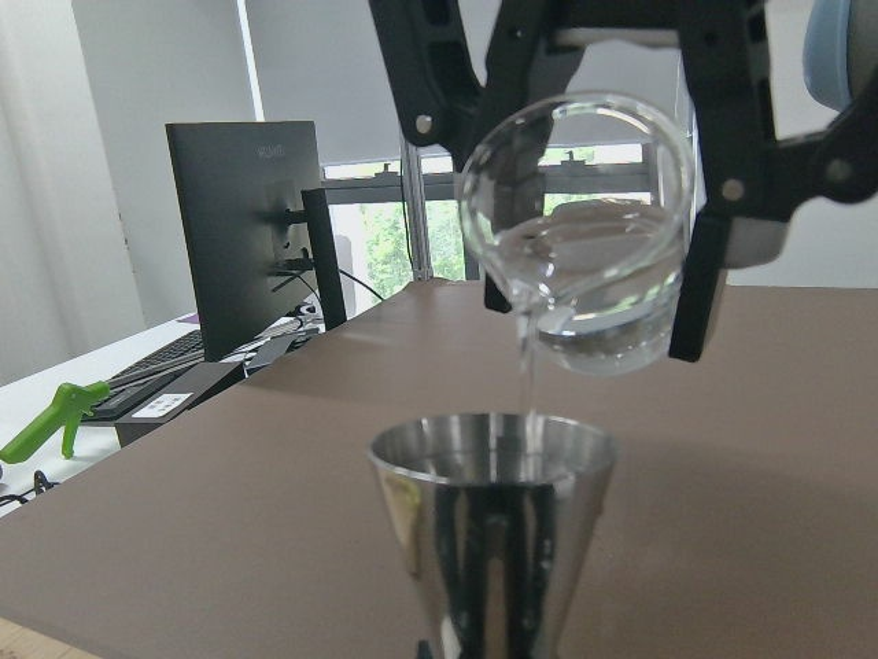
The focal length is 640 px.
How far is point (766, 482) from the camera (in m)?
0.54
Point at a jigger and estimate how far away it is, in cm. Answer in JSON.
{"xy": [495, 494], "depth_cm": 11.6}
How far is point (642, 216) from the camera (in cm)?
14.1
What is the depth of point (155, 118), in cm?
230.6
